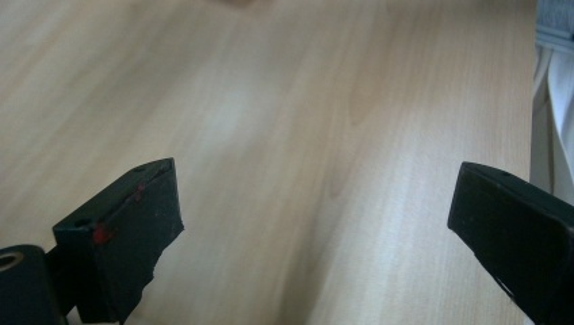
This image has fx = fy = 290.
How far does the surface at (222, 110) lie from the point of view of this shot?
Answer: The camera is 221 millimetres from the surface at (222, 110).
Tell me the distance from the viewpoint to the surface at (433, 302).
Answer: Around 167 millimetres.
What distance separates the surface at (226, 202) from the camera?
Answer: The camera is 193 millimetres from the surface at (226, 202).
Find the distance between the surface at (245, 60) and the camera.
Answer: Estimated at 240 millimetres.
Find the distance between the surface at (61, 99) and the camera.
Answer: The camera is 228 millimetres from the surface at (61, 99).
